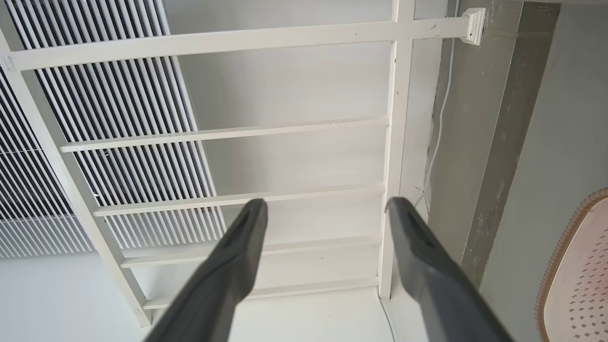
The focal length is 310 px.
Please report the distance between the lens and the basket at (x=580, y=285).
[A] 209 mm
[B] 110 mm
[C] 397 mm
C

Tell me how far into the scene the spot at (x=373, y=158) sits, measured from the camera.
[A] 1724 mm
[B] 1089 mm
B

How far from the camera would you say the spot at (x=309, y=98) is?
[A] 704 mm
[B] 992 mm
B

